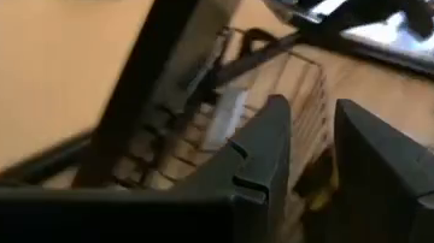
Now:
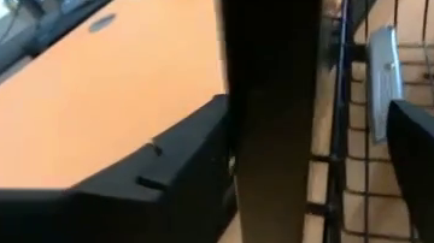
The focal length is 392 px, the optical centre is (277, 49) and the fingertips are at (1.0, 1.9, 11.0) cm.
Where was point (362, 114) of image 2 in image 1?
[195, 134]
